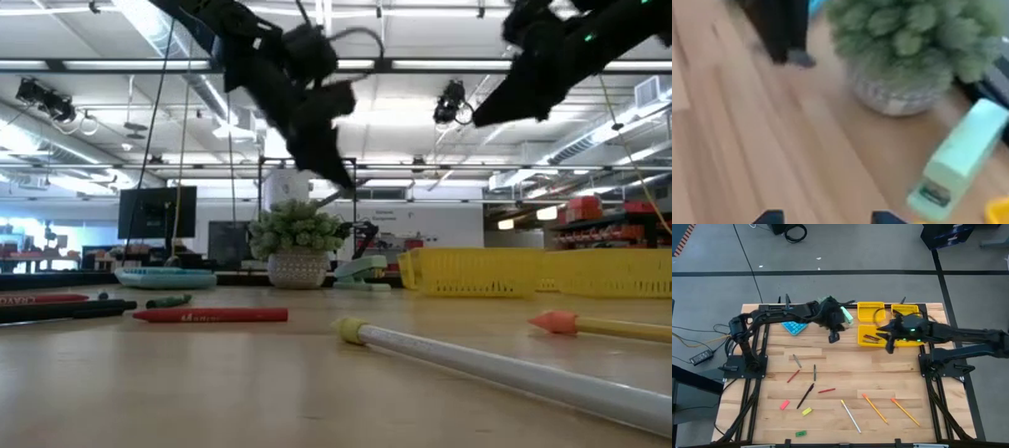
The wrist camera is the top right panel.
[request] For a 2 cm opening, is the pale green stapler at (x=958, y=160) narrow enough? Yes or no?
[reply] No
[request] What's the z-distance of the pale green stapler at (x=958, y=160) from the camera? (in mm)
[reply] ~333 mm
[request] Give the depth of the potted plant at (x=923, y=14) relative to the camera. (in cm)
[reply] ~33.5 cm
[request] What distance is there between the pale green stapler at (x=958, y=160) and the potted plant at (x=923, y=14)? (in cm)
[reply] ~10.6 cm
